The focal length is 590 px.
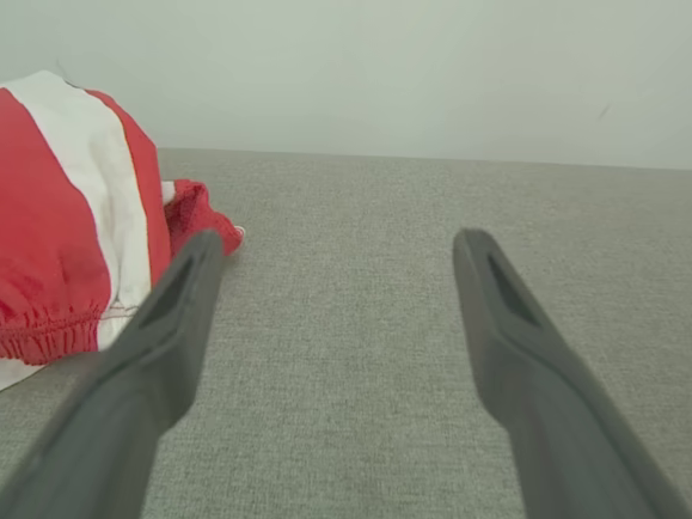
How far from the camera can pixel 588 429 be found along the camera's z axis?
0.07 metres

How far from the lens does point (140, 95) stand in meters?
0.61

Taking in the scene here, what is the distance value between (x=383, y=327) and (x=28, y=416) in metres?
0.16

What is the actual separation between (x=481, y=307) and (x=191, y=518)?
0.547 feet

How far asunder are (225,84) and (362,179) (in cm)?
25.6

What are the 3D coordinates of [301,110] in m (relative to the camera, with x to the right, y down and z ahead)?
(-0.047, -0.159, 0.616)

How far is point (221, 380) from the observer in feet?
0.86

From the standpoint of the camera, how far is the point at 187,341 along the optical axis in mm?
89

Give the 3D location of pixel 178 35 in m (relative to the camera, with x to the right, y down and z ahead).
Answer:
(-0.171, -0.228, 0.573)

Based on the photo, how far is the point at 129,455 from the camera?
0.07 m

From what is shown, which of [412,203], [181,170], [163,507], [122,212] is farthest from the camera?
[181,170]

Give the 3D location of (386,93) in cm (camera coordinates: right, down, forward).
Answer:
(4.3, -17.4, 60.7)

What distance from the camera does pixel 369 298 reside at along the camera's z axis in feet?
1.00

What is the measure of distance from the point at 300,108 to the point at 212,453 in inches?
17.59

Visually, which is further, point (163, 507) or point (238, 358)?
point (238, 358)

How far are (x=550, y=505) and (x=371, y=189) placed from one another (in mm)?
347

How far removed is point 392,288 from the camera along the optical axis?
312 mm

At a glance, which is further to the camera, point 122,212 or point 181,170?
point 181,170

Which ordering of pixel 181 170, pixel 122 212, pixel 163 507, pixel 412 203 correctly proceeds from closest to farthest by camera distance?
pixel 163 507 < pixel 122 212 < pixel 412 203 < pixel 181 170

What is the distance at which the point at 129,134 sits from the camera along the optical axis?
0.951 ft

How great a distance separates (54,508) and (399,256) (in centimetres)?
28.2

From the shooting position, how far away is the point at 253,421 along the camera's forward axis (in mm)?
247
